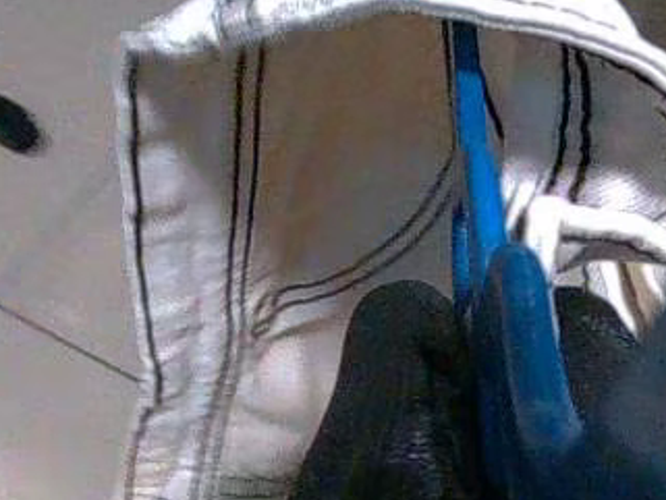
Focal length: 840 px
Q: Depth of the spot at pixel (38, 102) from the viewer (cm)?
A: About 92.7 cm from the camera.
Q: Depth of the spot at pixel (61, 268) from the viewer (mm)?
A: 829 mm, roughly.
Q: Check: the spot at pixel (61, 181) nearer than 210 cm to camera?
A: yes
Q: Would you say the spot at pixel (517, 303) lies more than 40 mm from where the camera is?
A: yes
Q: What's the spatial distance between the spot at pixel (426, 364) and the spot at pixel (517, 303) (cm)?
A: Around 1.0 cm.
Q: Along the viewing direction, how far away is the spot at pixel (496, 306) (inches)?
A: The camera is 2.9 in from the spot at pixel (496, 306).
